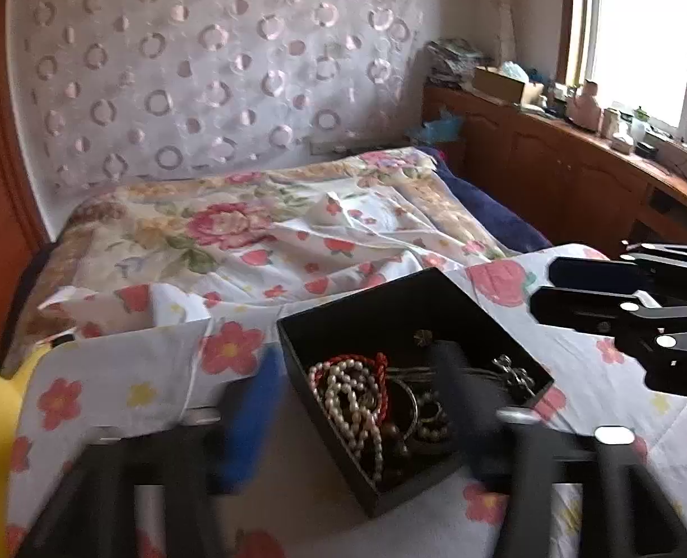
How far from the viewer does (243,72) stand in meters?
1.528

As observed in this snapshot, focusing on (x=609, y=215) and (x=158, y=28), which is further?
(x=158, y=28)

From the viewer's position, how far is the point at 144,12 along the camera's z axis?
1.108 meters

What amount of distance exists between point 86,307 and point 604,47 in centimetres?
235.2

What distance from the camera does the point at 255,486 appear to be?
0.181m

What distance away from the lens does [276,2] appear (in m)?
1.334

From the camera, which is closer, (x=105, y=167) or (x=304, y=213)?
(x=304, y=213)

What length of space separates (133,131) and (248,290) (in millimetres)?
1441

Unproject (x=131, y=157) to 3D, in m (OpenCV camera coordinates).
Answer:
(-1.176, -0.649, 1.557)

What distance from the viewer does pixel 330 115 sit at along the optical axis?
1842mm

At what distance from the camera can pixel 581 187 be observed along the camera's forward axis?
1.137m

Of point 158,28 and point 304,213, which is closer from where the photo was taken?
point 304,213

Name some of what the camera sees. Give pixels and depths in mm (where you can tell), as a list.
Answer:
- box (360,325): 241 mm
- pearls (348,403): 199 mm
- red cord (381,362)

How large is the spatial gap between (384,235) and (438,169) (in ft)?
1.667

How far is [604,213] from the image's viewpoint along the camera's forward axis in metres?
1.063

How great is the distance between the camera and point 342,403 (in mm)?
200

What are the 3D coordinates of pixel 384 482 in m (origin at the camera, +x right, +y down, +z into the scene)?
(0.022, 0.118, 0.174)

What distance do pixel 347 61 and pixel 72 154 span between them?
1.648m
